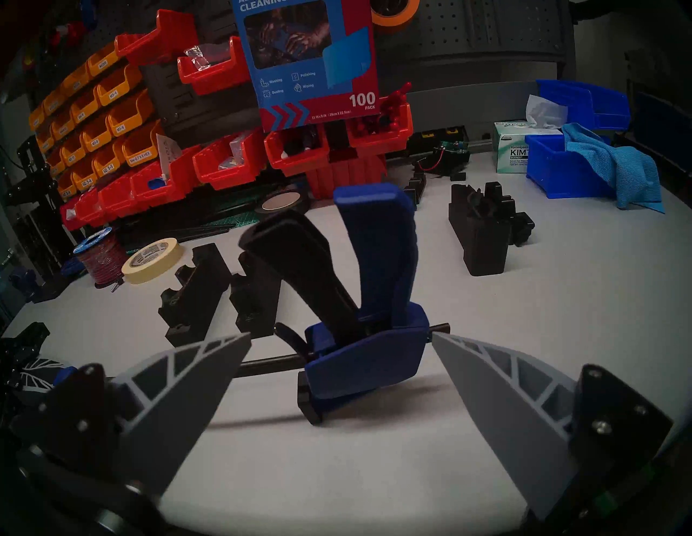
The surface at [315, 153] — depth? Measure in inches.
Depth: 16.8 inches.
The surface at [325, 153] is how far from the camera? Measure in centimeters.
I'd say 42.5 centimeters.
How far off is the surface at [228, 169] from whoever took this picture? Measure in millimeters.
Approximately 445 millimeters.
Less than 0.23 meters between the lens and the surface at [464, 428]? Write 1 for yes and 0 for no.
1
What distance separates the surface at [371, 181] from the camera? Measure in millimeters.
Looks like 506 millimeters.
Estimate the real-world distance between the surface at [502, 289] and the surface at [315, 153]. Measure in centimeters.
Around 34.2 centimeters, point to point.
